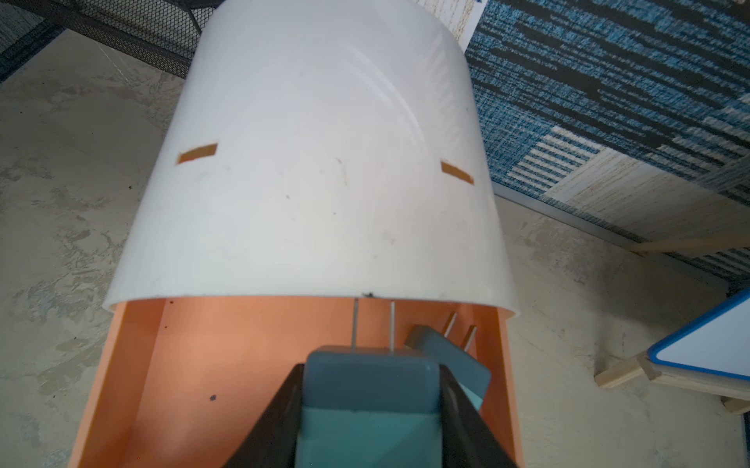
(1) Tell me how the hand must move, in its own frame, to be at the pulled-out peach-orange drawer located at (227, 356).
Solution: 3.2 inches left; 1.4 inches down; 1.5 inches forward
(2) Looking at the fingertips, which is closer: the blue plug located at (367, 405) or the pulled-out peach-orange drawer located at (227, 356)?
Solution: blue plug
